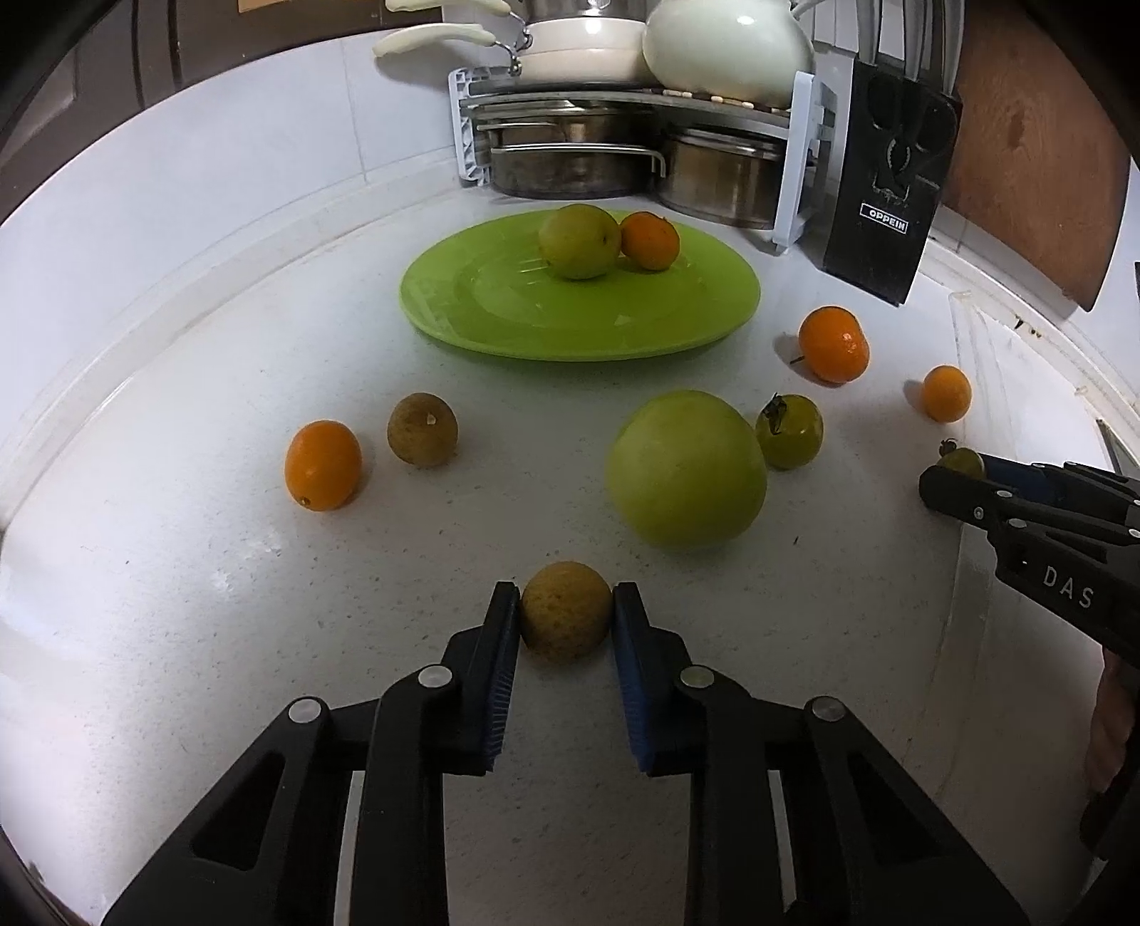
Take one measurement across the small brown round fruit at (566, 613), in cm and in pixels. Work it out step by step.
True span ≈ 2.8 cm
Edges: (566, 560), (566, 664)
Span in the image = 664 - 560 = 104 px
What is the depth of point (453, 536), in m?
0.149
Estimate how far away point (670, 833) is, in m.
0.087
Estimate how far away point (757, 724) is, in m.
0.061
